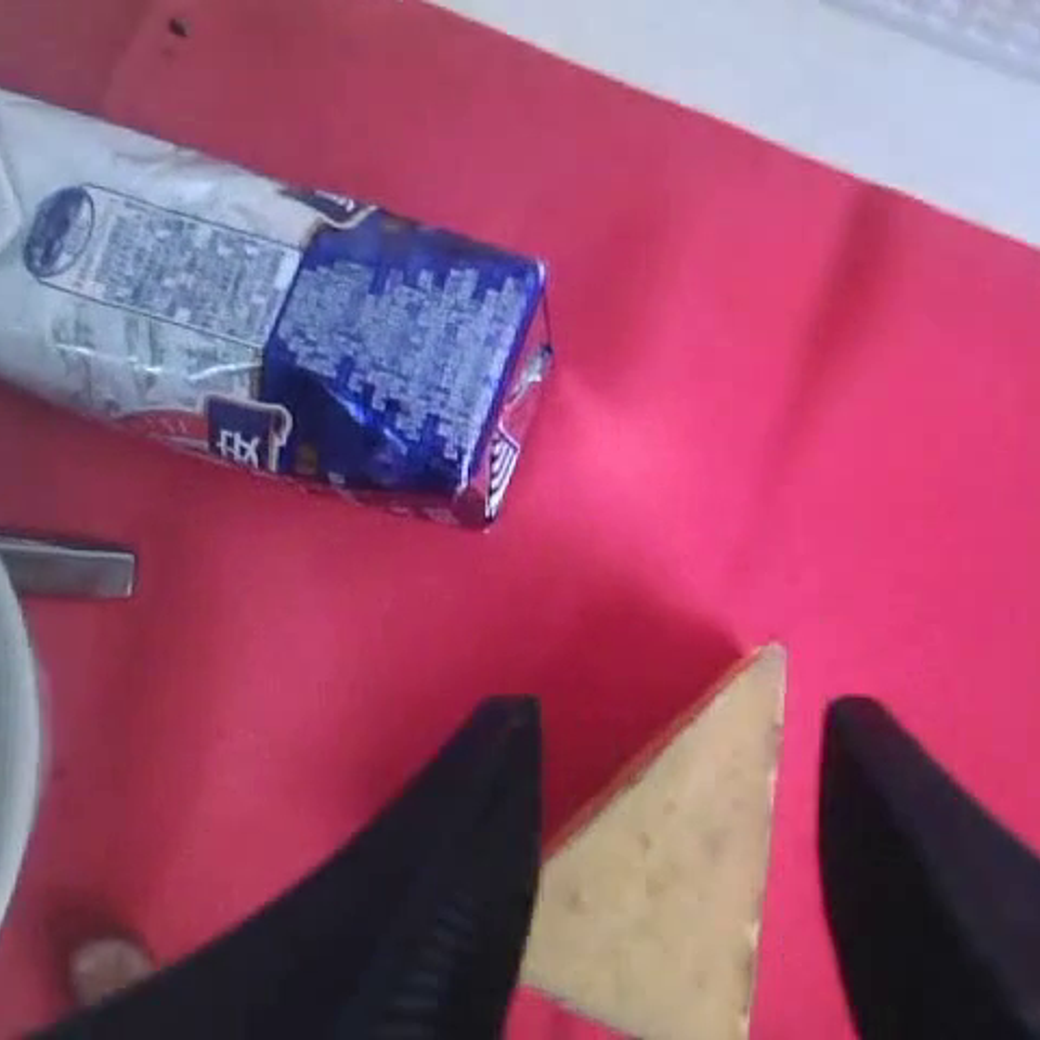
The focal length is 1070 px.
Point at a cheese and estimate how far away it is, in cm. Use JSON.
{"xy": [657, 889], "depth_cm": 17.4}
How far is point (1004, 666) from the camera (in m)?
0.22
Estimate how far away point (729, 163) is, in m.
0.23
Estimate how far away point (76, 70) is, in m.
0.22
